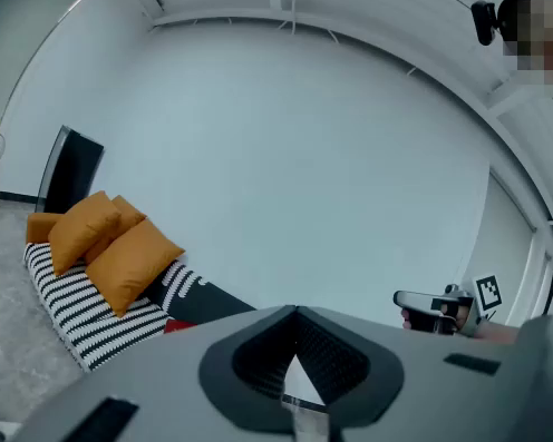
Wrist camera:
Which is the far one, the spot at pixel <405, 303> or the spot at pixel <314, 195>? spot at pixel <314, 195>
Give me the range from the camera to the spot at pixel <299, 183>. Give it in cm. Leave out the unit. 93.4
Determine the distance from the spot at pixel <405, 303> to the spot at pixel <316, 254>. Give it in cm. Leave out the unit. 68.1
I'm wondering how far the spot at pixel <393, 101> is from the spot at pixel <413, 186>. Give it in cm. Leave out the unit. 65.9
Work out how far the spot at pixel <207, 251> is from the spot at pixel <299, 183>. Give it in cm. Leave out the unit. 66.2
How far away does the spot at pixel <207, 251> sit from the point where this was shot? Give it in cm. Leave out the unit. 96.2
